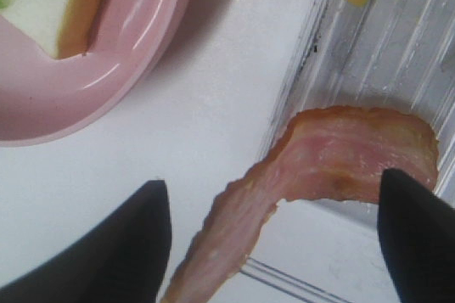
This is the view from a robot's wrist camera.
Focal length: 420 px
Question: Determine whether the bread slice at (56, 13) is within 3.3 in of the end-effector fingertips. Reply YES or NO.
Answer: NO

